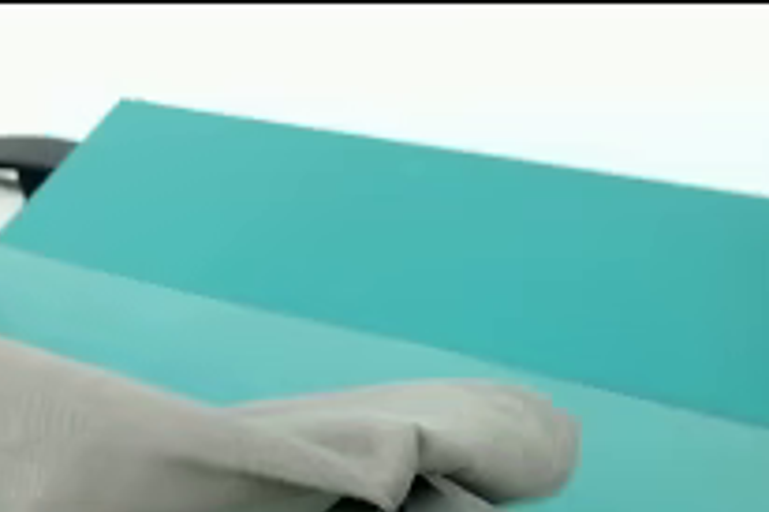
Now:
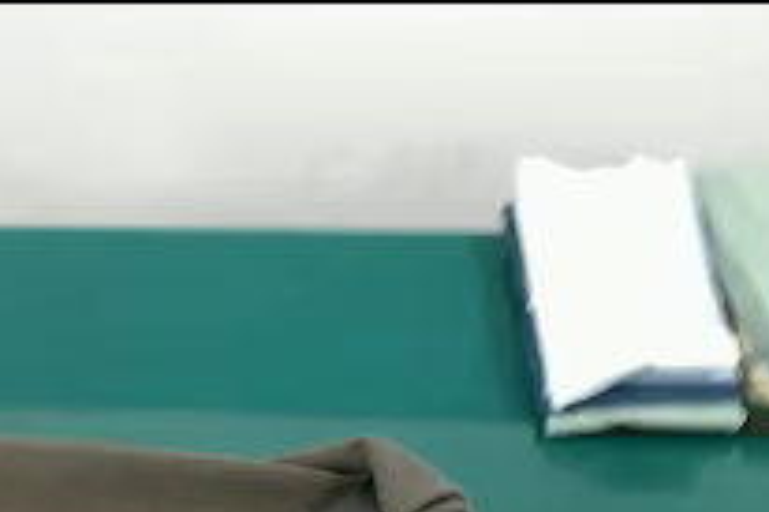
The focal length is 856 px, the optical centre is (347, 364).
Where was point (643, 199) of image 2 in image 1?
out of view
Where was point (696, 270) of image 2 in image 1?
out of view
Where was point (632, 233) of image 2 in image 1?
out of view
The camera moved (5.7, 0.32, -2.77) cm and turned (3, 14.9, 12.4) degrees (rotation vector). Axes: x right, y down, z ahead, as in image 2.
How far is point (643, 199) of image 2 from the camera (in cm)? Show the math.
Match in image 1: out of view, so can't triangulate
Estimated depth: about 89.6 cm
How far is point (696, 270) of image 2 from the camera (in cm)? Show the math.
Match in image 1: out of view, so can't triangulate
Estimated depth: about 82.6 cm
